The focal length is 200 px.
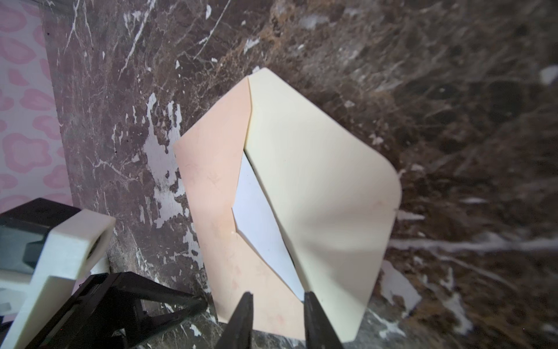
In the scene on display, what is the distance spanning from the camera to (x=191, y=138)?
0.172 m

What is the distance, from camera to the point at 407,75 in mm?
82

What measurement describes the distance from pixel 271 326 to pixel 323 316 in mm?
90

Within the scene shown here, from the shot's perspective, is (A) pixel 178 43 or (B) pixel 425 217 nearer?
(B) pixel 425 217

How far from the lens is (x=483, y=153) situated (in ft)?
0.236

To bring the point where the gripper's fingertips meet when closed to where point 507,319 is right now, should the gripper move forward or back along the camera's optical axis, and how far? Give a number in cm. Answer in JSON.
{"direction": "back", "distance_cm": 2.1}

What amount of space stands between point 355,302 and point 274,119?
0.106 meters

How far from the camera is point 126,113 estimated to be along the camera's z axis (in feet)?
0.810

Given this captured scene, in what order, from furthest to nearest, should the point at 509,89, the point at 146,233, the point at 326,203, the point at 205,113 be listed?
1. the point at 146,233
2. the point at 205,113
3. the point at 326,203
4. the point at 509,89

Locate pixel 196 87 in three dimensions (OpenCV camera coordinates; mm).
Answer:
(-68, -68, 163)

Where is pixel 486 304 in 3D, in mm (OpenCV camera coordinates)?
(81, 47, 76)

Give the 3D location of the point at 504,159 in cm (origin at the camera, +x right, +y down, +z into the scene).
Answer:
(8.0, -0.5, 6.9)

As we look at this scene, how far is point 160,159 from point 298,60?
176 millimetres

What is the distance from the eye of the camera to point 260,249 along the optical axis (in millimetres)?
139

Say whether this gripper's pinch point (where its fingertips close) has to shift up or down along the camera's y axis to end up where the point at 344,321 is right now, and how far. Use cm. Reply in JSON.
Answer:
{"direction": "down", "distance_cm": 2.6}

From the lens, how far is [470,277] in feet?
0.255

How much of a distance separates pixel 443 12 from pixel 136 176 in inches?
12.07

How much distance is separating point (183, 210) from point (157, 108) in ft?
0.338

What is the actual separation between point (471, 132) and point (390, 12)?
56 mm

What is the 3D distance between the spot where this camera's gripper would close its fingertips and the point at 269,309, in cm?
6.1

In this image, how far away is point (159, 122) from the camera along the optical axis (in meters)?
0.203

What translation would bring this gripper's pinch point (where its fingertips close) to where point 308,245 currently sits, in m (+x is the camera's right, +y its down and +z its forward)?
(0.019, -0.011, 0.023)

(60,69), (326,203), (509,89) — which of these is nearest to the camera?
(509,89)

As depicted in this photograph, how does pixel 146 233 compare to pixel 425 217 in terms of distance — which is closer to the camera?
pixel 425 217

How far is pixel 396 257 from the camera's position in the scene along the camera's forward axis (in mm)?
92

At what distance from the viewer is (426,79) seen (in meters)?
0.079
